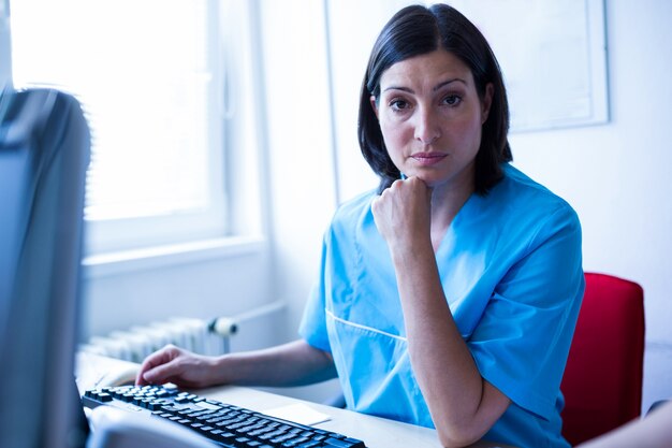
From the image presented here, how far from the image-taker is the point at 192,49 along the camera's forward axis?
2.35m

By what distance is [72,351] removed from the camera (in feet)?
1.25

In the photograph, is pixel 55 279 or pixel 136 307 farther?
pixel 136 307

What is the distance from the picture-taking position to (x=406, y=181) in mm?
1145

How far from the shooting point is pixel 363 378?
3.93 feet

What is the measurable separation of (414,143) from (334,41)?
4.18 feet

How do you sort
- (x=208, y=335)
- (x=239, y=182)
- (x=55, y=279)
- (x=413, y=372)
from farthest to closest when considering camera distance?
(x=239, y=182)
(x=208, y=335)
(x=413, y=372)
(x=55, y=279)

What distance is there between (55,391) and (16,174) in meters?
0.12

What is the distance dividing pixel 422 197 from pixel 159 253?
113cm

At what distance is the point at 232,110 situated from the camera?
2.46 meters

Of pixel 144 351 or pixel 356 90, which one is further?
pixel 356 90

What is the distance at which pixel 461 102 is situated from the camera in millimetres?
1124

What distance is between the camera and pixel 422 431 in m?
0.95

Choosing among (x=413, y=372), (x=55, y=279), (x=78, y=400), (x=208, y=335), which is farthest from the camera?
(x=208, y=335)

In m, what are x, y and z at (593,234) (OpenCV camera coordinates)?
(0.71, 0.03, 1.80)

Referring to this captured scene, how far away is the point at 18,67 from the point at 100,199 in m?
0.44

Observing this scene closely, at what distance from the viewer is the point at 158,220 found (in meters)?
2.18

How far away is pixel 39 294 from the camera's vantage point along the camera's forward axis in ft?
1.18

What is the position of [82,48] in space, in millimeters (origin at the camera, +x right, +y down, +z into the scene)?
(-755, -521, 1938)

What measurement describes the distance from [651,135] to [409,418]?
105 centimetres

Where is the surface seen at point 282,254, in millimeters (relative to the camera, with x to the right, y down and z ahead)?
(-202, 114, 2473)

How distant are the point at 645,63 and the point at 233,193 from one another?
58.4 inches

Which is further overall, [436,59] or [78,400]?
[436,59]
